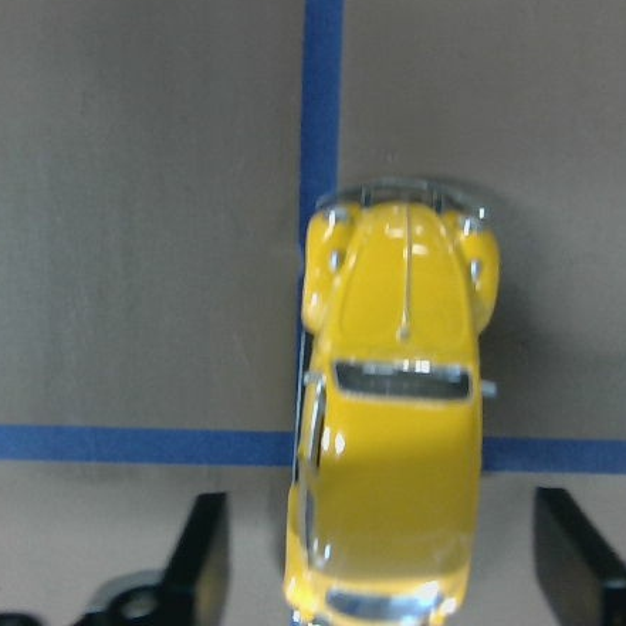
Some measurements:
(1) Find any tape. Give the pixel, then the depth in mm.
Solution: column 324, row 73, 174 mm
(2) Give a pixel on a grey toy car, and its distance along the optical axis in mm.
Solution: I don't see any grey toy car in this image.
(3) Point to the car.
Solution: column 395, row 415
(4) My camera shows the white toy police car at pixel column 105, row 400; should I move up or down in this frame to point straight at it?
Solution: No white toy police car in view, so I can't say.
